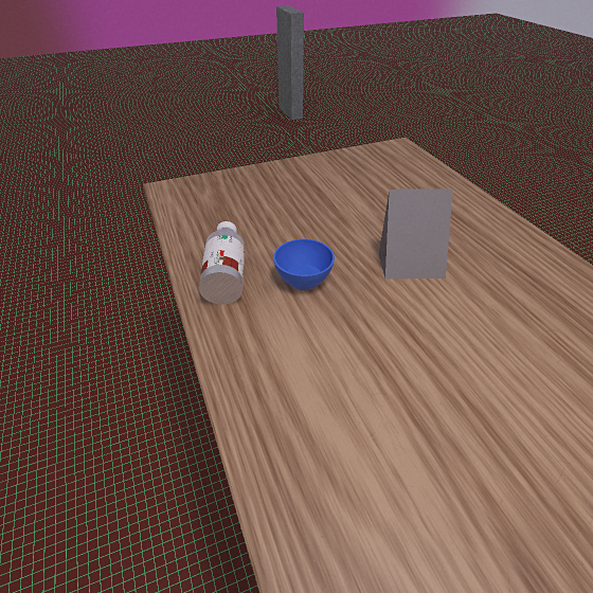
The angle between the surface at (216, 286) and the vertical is 0°.
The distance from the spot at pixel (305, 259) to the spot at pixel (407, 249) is 0.14 meters.
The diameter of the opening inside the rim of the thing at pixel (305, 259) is 0.08 meters.
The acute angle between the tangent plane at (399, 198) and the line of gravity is 28°.
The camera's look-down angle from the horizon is 43°.
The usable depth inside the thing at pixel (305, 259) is 0.03 meters.
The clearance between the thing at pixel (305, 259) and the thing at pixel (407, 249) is 0.08 meters.
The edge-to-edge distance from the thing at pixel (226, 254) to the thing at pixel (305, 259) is 0.04 meters.
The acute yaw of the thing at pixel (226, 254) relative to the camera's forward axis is 4°.
